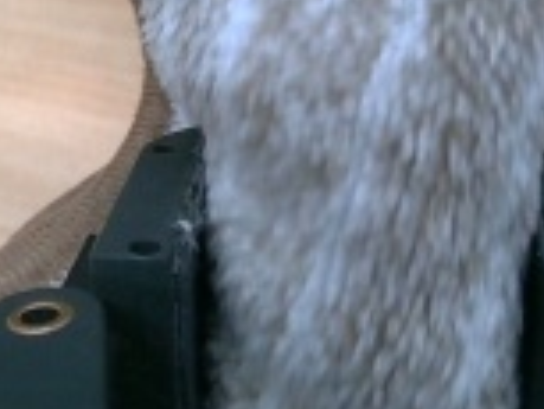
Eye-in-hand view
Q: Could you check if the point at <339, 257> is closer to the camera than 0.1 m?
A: Yes.
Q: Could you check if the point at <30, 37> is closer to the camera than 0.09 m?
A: No.
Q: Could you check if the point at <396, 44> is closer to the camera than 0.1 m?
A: Yes.
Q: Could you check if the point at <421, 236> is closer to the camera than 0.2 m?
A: Yes.
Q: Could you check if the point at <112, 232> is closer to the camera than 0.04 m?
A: No.
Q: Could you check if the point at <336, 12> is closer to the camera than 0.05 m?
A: No.
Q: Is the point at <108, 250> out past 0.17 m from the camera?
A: No.
